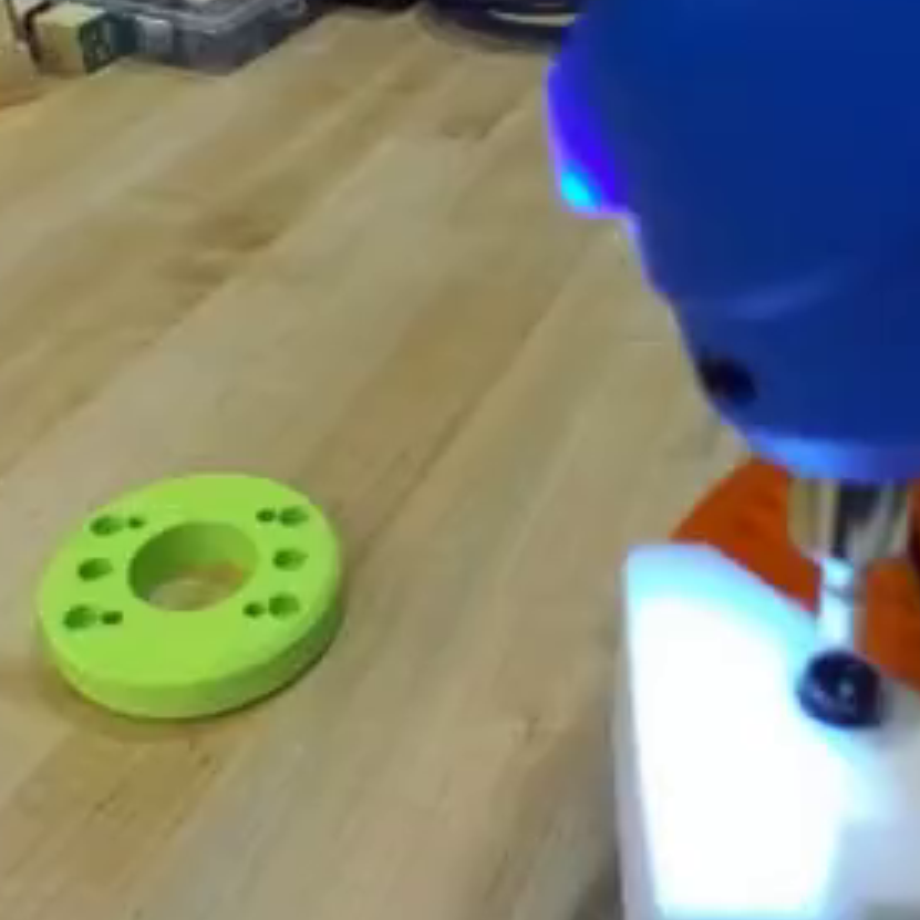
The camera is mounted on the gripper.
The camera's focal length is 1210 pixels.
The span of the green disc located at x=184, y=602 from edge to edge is 9cm.
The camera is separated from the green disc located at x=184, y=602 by 38cm.
